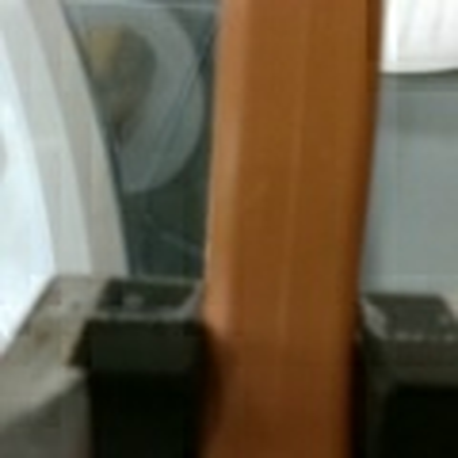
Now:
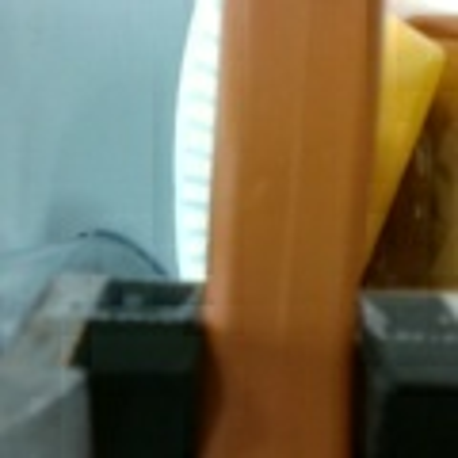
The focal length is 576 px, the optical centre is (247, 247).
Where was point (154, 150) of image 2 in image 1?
out of view
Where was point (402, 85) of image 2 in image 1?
out of view
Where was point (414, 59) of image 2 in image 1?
out of view
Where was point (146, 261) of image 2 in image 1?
out of view
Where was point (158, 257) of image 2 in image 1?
out of view
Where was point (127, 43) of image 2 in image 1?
out of view
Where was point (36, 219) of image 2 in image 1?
[16, 26]
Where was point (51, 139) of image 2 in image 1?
out of view
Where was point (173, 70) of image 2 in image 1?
out of view
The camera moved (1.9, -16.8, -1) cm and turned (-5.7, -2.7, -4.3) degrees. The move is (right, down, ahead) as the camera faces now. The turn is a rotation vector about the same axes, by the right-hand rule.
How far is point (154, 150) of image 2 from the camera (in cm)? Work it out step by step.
Match in image 1: out of view, so can't triangulate
Estimated depth ≈ 24.7 cm
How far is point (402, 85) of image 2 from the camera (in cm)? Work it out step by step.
Match in image 1: out of view, so can't triangulate
Estimated depth ≈ 11.1 cm
